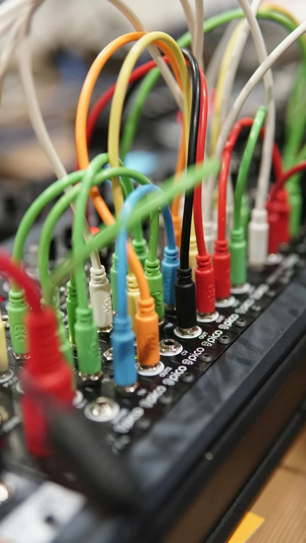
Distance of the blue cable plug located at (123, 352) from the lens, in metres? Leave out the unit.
0.281
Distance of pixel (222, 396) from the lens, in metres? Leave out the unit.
0.288
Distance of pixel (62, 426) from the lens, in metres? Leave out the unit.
0.246
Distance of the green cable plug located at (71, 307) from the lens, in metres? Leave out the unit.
0.309
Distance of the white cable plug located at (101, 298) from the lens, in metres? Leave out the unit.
0.318
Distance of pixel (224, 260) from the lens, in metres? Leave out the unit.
0.342
